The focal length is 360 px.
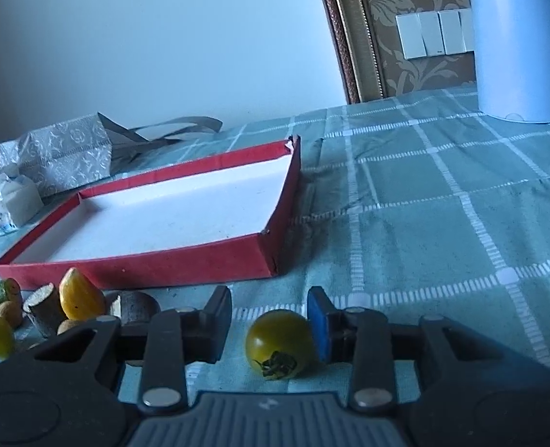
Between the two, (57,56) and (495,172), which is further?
(57,56)

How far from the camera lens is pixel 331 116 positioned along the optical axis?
1.862 ft

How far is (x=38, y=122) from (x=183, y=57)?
0.517 m

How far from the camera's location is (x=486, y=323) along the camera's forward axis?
6.19 inches

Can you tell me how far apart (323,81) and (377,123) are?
0.330 metres

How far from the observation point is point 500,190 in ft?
0.835

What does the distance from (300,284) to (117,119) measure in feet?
2.679

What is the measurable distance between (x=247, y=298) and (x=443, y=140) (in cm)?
28.7

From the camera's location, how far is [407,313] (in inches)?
7.18

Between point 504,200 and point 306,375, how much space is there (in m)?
0.204

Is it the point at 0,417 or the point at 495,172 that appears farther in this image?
the point at 495,172

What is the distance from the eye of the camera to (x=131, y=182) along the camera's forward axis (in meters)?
0.440

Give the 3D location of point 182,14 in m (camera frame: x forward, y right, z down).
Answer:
(0.709, -0.211, -0.477)

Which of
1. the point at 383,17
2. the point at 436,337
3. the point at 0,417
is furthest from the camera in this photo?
the point at 383,17

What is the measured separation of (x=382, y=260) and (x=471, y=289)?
2.50 inches

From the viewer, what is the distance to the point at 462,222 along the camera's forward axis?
23.7 centimetres

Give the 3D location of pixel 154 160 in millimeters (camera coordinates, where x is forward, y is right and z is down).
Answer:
(622, -218, -113)

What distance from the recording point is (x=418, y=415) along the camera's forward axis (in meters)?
0.052

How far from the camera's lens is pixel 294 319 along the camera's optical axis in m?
0.155

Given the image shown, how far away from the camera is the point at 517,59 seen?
0.335 metres

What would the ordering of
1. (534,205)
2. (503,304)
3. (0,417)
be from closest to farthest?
(0,417), (503,304), (534,205)

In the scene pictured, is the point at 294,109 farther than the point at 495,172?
Yes

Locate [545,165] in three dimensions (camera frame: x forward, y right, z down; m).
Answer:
(0.265, 0.255, -0.051)
